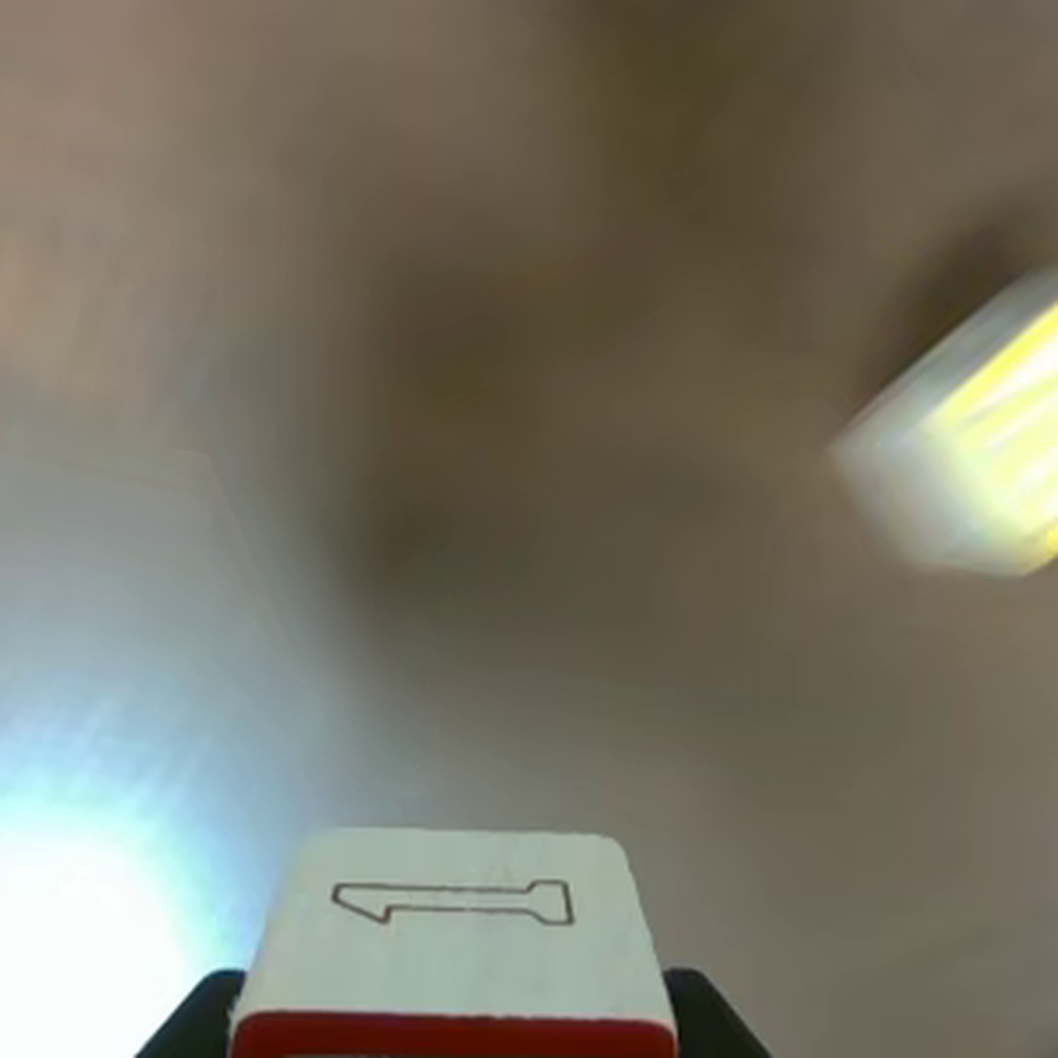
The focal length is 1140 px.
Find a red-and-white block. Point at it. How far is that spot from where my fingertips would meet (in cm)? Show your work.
Where the fingertips would meet: pixel (431, 1033), depth ≈ 9.5 cm
Red-and-white block: pixel (452, 1024), depth ≈ 7.3 cm
Forward = object depth − fingertip depth = 7.3 − 9.5 = -2.2 cm
Right of the fingertips ≈ 0.2 cm
Down from the fingertips ≈ -0.9 cm
Straight-line distance = √(forward² + right² + down²) = √((-2.2)² + 0.2² + (-0.9)²) = 2.4 cm
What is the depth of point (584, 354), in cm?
19.2
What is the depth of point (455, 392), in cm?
19.0
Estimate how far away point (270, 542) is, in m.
0.188
